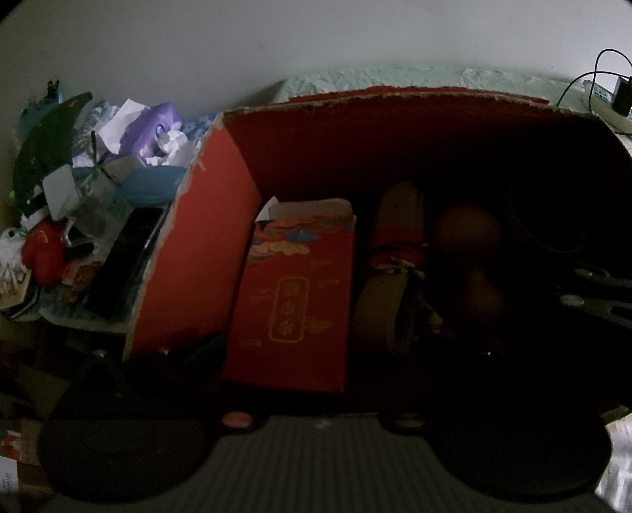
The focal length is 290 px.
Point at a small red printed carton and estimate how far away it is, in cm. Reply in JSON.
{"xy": [294, 292], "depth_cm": 19.7}
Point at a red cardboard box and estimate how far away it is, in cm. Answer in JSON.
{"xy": [221, 245], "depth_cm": 18.6}
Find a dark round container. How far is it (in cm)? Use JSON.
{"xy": [549, 220], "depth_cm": 19.0}
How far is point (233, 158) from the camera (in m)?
0.200
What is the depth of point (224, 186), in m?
0.189
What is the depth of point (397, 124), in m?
0.179
